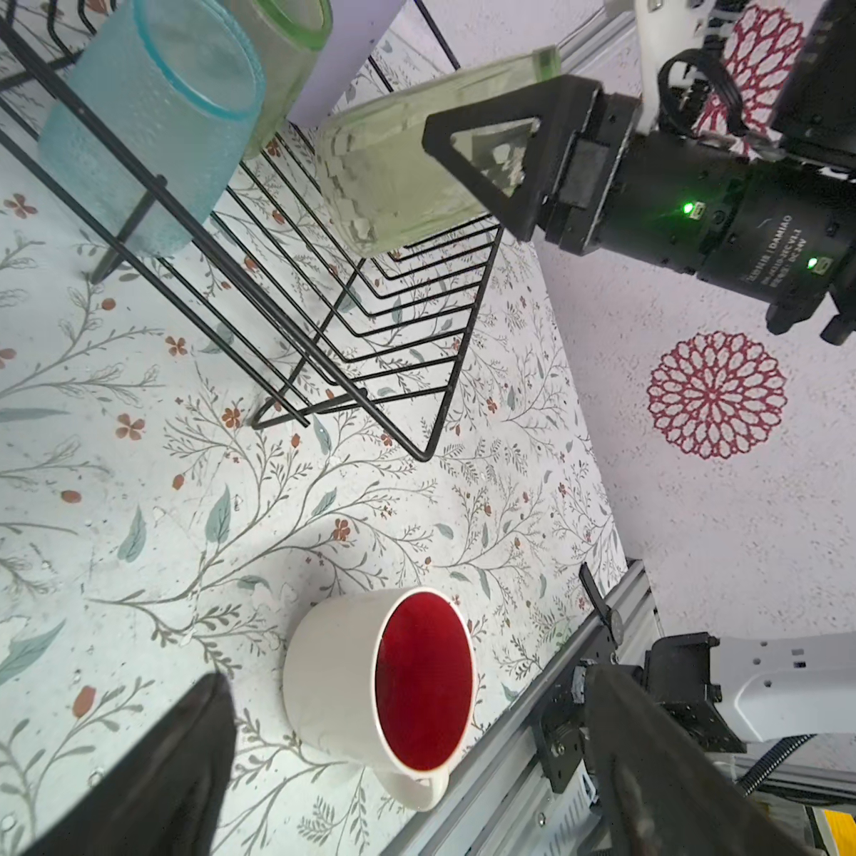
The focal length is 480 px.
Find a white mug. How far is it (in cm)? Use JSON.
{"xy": [369, 646], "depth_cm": 23.5}
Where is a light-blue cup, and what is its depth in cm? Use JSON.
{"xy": [165, 75], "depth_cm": 18.0}
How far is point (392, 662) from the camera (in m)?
0.32
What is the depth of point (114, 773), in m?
0.06
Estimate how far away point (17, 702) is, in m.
0.20
